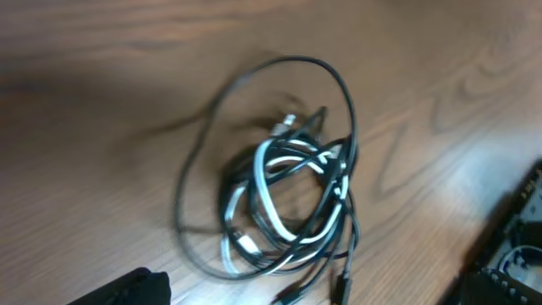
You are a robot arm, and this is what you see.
Prompt: From the wrist camera, does the small plug at (340, 296) show up left or right of the gripper?
[A] right
[B] left
Response: A

Prompt: Quick one: in the hand's frame, is the small plug at (340, 296) up or down from the tool line, and how far?
[A] down: 16.6 cm
[B] up: 16.6 cm
Response: A

Prompt: Tell me how much farther the gripper must advance to line up with the small plug at (340, 296).
[A] 15.1 cm
[B] 23.1 cm
[C] 9.9 cm
[D] 6.5 cm
Response: A

